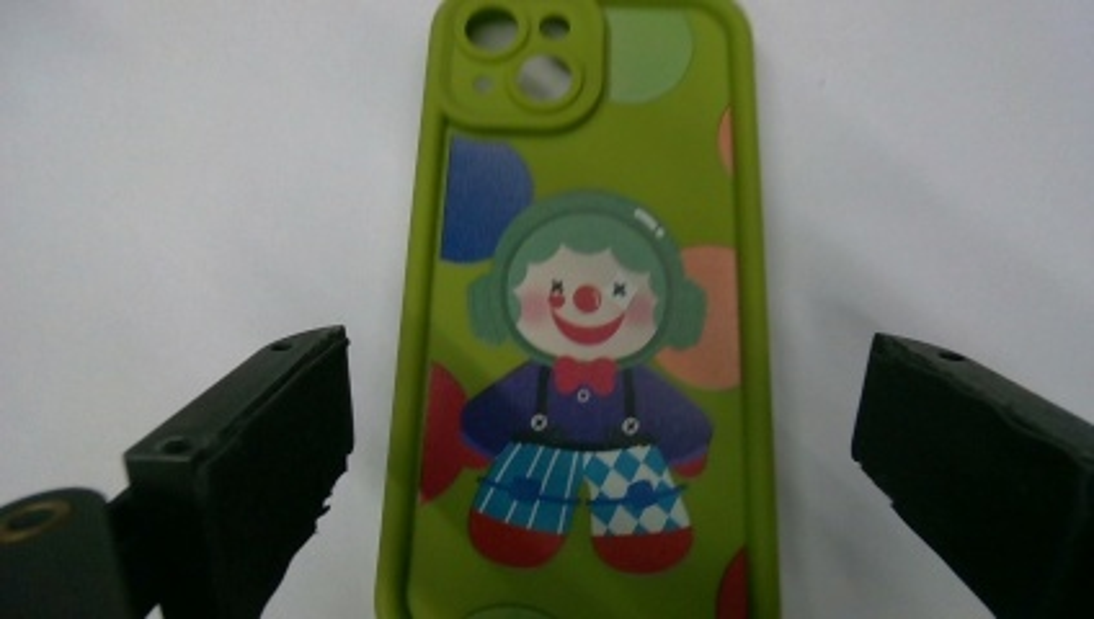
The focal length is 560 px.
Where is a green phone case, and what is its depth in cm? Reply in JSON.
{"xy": [579, 501], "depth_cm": 10.6}
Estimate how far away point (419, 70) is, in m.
0.140
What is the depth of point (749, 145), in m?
0.121
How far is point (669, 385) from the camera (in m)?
0.111
